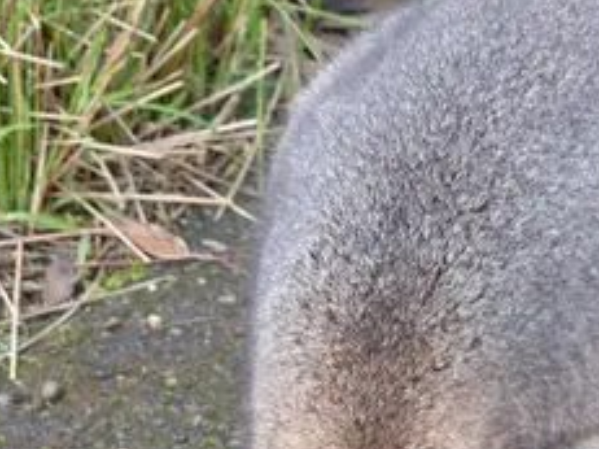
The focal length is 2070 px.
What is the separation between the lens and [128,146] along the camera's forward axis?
212 inches

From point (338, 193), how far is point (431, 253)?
0.27 m

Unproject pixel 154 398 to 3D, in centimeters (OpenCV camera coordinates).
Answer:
(-34, 40, 482)

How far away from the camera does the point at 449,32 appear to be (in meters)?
4.35

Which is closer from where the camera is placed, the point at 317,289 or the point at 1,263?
the point at 317,289

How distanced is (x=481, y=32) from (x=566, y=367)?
0.76 metres

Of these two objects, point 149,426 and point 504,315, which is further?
point 149,426

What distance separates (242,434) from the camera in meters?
4.24

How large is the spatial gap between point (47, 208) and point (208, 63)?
2.25ft

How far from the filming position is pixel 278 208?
14.2 feet

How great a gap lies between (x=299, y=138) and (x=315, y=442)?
93cm

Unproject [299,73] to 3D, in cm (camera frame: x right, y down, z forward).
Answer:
(0, -41, 565)

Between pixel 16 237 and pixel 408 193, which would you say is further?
pixel 16 237

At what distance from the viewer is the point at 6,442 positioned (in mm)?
4694

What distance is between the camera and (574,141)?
13.4 feet

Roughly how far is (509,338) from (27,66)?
5.84 ft

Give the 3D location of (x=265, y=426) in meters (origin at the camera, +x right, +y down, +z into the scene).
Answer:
(-0.06, 0.38, 3.90)

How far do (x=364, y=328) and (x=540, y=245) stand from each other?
1.36 feet

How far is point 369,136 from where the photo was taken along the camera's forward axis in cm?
413

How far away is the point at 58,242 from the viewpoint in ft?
17.2

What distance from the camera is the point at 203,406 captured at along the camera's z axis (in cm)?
480
